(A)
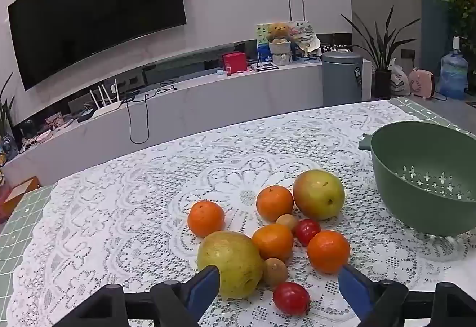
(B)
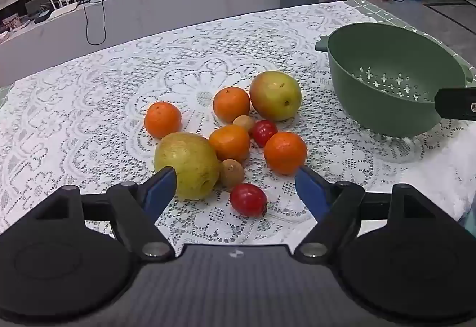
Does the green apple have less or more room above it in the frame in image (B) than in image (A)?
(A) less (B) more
(A)
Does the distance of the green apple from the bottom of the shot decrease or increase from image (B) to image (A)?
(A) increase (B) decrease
(B)
